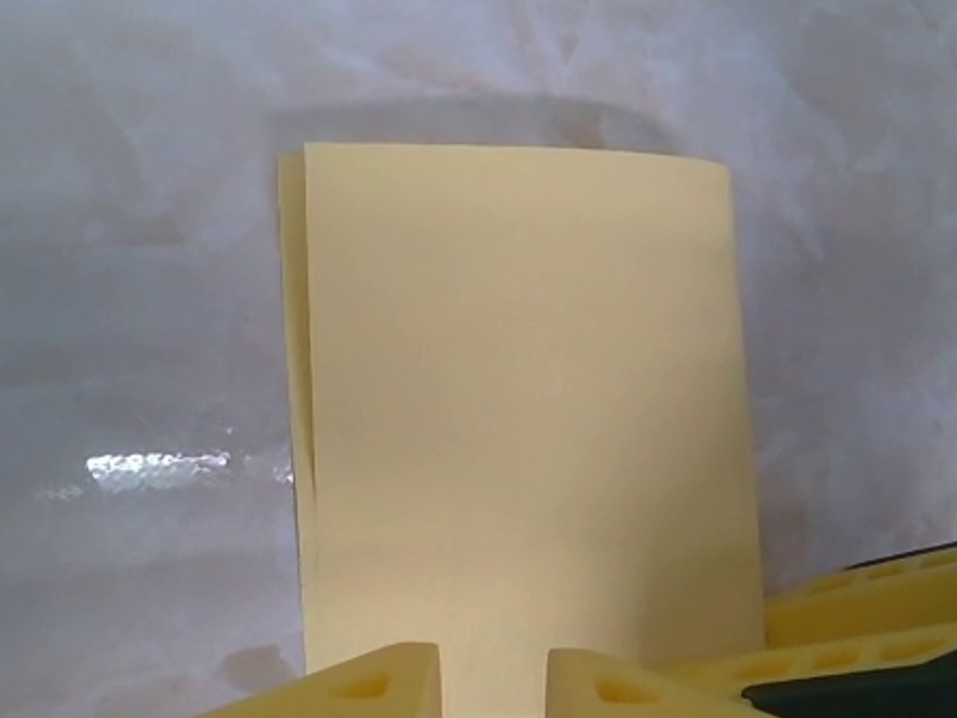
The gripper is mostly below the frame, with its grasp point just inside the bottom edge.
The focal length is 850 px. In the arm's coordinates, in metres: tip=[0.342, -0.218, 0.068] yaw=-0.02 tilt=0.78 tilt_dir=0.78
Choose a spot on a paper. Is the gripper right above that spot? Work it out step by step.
Paper: at (516, 391)
Going straight down, the gripper lands at: (312, 604)
Offset right in the image ≈ 0.032 m
Offset up in the image ≈ 0.036 m
Image right, in the arm's axes = (cos(yaw), sin(yaw)) = (cos(-0.02), sin(-0.02)) = (1.000, -0.020)
Image up, in the arm's axes = (-sin(yaw), cos(yaw)) = (0.020, 1.000)
Move = offset right * image right + offset up * image up = 0.032 * (1.000, -0.020) + 0.036 * (0.020, 1.000) = (0.033, 0.035) m
Target = tip + move = (0.342, -0.218) + (0.033, 0.035) = (0.375, -0.183) m
Length of the move = sqrt(0.033^2 + 0.035^2) = 0.048 m
Lined up (within 0.02 m)? 0.048 >= 0.02, so no
